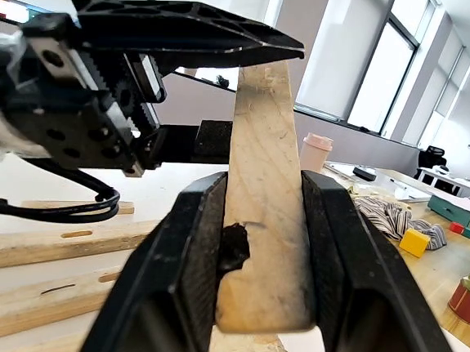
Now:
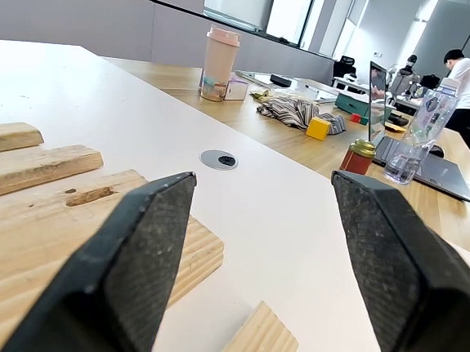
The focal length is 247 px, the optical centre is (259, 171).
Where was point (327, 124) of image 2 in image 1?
[426, 239]
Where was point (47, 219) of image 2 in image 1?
hidden
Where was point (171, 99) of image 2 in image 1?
hidden
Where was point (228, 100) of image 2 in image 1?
hidden
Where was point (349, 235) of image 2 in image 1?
on the gripper
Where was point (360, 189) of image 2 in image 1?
on the gripper
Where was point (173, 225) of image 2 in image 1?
on the gripper
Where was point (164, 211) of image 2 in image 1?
on the gripper
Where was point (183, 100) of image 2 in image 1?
hidden
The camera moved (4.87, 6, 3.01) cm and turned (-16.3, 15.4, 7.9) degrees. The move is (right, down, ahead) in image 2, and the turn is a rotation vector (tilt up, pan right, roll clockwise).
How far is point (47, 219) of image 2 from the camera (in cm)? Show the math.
Same point in image 1: hidden, so can't triangulate
Depth ≈ 18.1 cm
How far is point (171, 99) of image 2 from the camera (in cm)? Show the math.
Same point in image 1: hidden, so can't triangulate
Depth ≈ 61.6 cm
